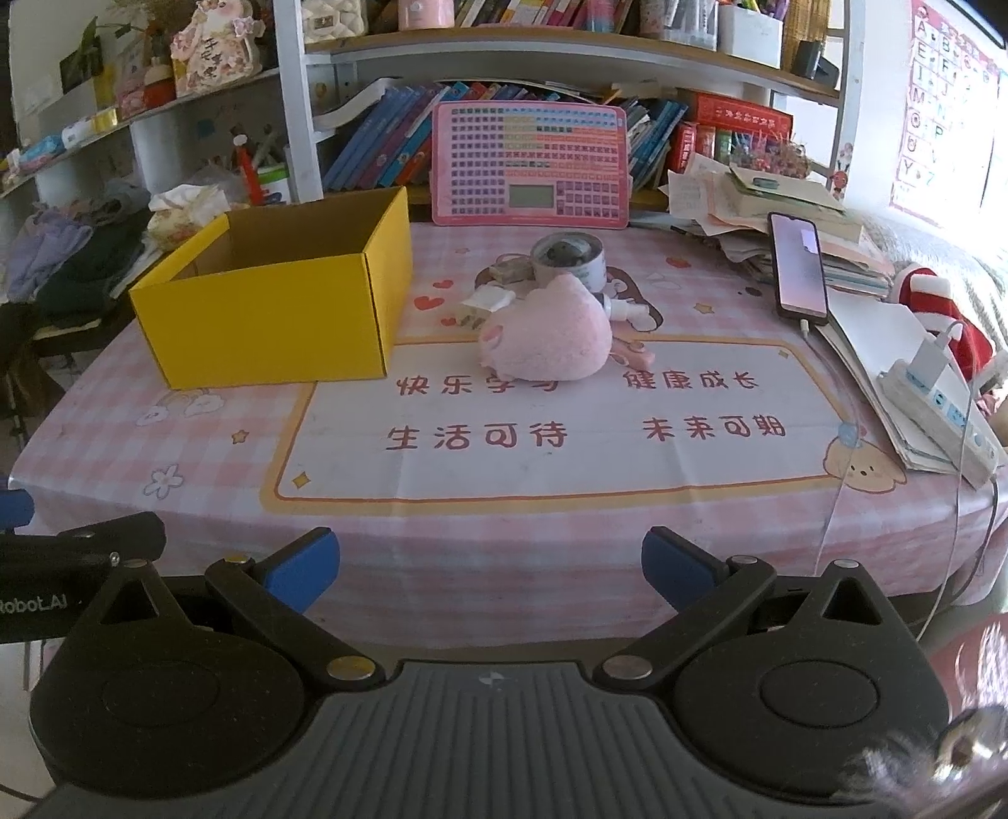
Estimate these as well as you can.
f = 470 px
Is the pink plush toy too wide for the robot's fingers, which open to 8 centimeters? Return a boolean. True
The yellow box at <295, 291> needs to end up where the pink plush toy at <558, 334> is; how far left/right, up/down and forward/back should it go by the camera's axes? Answer in cm. Right 20.8 centimeters, then down 3.7 centimeters, then forward 1.2 centimeters.
